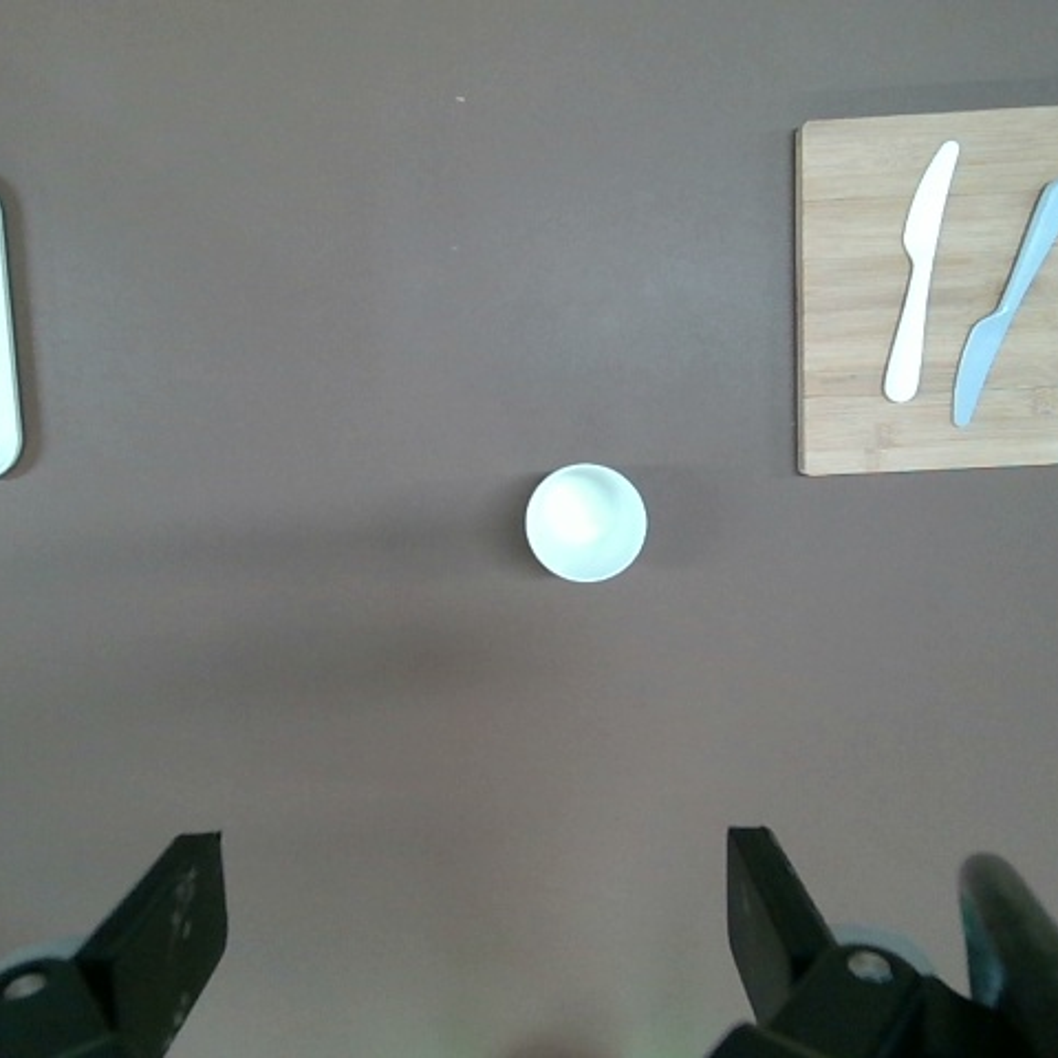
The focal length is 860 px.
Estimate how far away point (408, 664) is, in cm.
64.6
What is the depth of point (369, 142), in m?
0.59
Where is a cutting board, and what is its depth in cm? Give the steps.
Position in the image: (1012, 331)
Edge pixels: (1005, 109), (1024, 463)
Apparent span = √((1024 - 1005)² + (463 - 109)²) = 355 px
Real span ≈ 24.3 cm
Depth = focal length × real span / apparent span = 860 × 24.3 / 355 = 58.9 cm
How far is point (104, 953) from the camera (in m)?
0.11
